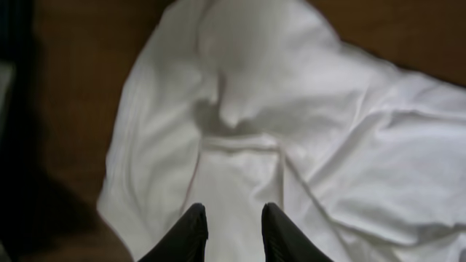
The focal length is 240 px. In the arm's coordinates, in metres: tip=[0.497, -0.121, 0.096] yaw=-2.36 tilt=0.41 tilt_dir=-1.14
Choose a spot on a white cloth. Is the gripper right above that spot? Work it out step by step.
White cloth: at (240, 167)
Going straight down, the gripper lands at: (215, 164)
Error right in the image ≈ 0.020 m
Error up in the image ≈ -0.003 m
Image right, in the arm's axes = (cos(yaw), sin(yaw)) = (cos(-2.36), sin(-2.36)) = (-0.710, -0.704)
Image up, in the arm's axes = (-sin(yaw), cos(yaw)) = (0.704, -0.710)
Move = error right · image right + error up · image up = 0.020 · (-0.710, -0.704) + (-0.003) · (0.704, -0.710) = (-0.016, -0.012) m
New position = tip + move = (0.497, -0.121) + (-0.016, -0.012) = (0.481, -0.133) m
Distance to move = √((-0.016)² + (-0.012)²) = 0.02000 m
Lined up (within 0.02 m)? 0.02000 ≥ 0.02, so no
